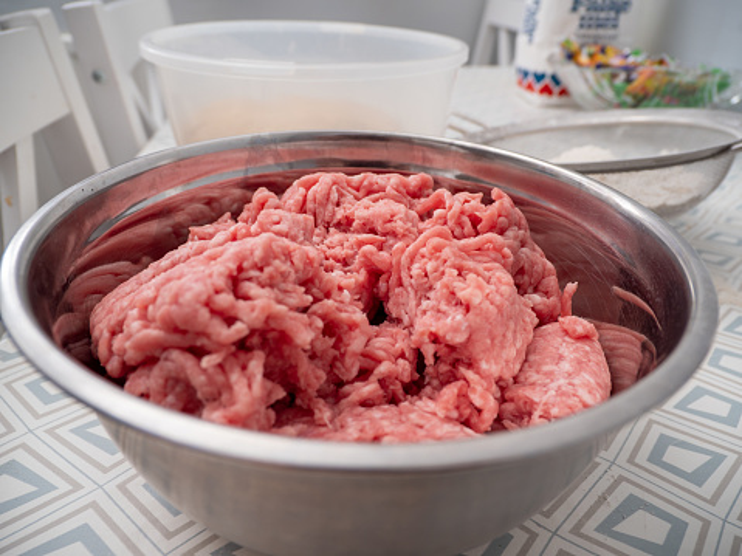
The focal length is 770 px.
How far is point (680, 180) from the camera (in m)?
0.527
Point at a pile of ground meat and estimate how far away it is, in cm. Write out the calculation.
Location: (355, 318)
Edge pixels: (95, 313), (597, 332)
Size in pixels = √((597 − 95)² + (332 − 313)²) = 502 px
Actual size ≈ 23.0 cm
Depth = focal length × actual size ÷ size in pixels = 770 × 23.0 ÷ 502 = 35.3 cm
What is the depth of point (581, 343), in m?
0.369
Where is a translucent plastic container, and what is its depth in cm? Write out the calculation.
Location: (302, 76)
Edge pixels: (160, 76), (454, 79)
Size in pixels = √((454 − 160)² + (79 − 76)²) = 294 px
Actual size ≈ 19.5 cm
Depth = focal length × actual size ÷ size in pixels = 770 × 19.5 ÷ 294 = 51.1 cm
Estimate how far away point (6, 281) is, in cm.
30.9
